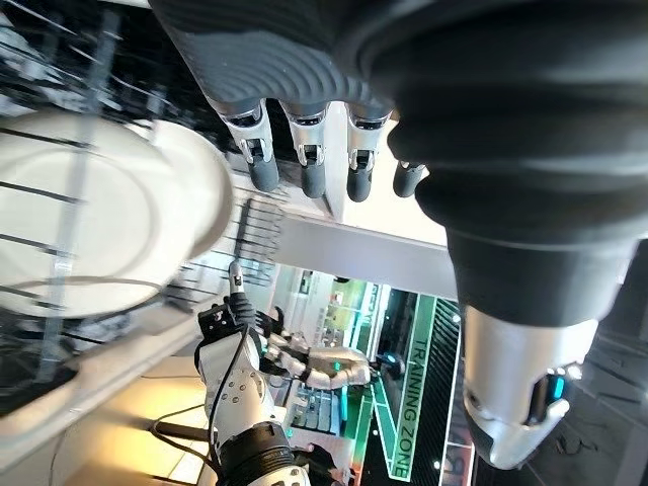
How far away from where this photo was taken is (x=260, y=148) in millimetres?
144

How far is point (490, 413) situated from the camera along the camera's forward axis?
0.293ft

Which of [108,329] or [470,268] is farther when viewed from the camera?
[108,329]

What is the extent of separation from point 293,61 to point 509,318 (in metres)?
0.076

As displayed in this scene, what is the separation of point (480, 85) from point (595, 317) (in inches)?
2.06

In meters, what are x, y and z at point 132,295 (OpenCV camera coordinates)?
(-0.203, 0.033, 0.322)

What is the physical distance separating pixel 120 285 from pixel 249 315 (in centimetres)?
15.9

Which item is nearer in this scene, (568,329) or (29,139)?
(568,329)

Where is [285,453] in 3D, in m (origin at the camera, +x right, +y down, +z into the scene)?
(-0.043, 0.176, 0.294)

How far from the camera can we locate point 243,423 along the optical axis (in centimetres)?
30.9

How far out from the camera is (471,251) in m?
0.069

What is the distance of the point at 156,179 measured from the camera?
0.311 m

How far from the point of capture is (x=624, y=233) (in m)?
0.053

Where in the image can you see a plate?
[102,218]

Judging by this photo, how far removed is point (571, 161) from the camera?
49 mm

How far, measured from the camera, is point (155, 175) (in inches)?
12.19

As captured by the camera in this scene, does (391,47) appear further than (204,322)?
No
